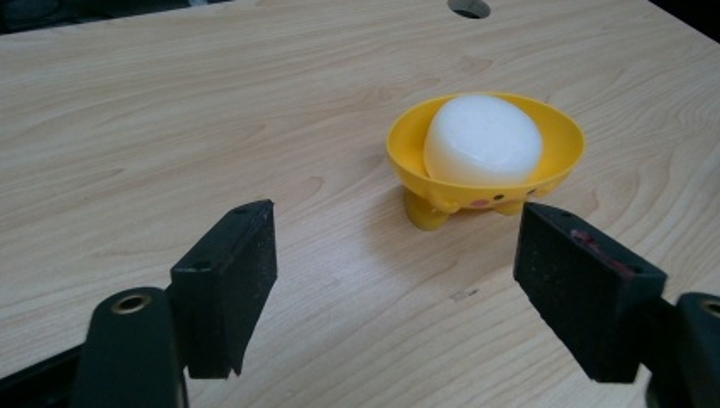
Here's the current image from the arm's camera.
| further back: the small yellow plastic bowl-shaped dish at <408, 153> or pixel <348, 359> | The small yellow plastic bowl-shaped dish at <408, 153> |
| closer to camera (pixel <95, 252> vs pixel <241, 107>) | Pixel <95, 252> |
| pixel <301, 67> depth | 32.1 centimeters |
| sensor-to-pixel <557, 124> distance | 23.8 centimeters |
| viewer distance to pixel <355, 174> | 26.2 centimeters |
